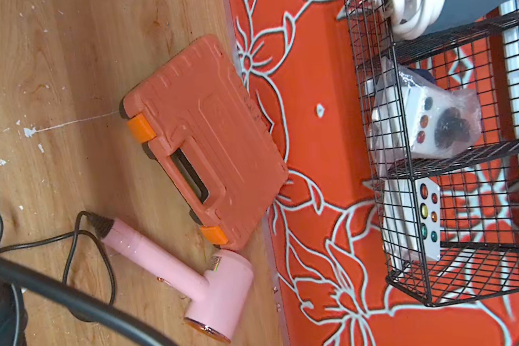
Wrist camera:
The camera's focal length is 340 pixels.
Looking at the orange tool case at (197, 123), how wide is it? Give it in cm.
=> 26.1 cm
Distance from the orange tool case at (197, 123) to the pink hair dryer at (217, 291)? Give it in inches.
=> 8.9 in
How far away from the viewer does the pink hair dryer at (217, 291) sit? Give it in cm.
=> 48.5 cm
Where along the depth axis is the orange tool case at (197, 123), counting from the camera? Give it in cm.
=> 48.1 cm
